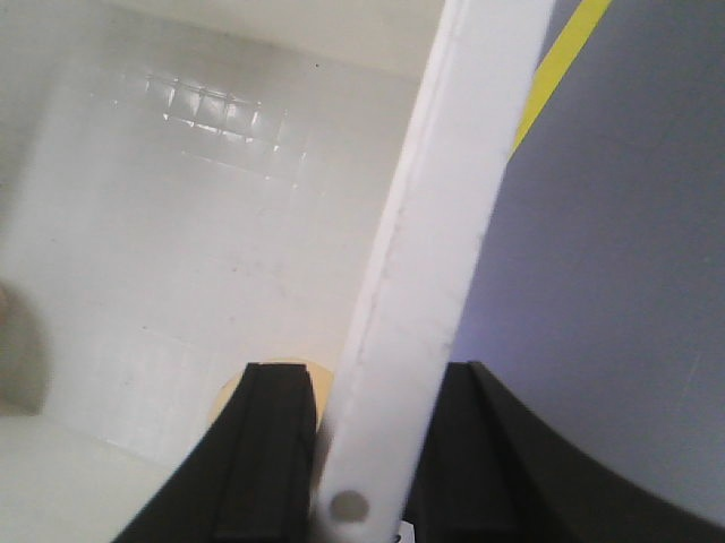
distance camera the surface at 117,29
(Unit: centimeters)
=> 34
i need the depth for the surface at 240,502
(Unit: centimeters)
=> 7
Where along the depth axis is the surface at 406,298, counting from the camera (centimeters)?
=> 8
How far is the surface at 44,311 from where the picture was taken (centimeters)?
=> 34
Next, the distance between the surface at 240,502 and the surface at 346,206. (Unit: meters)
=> 0.25
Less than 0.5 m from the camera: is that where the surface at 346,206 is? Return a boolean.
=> True
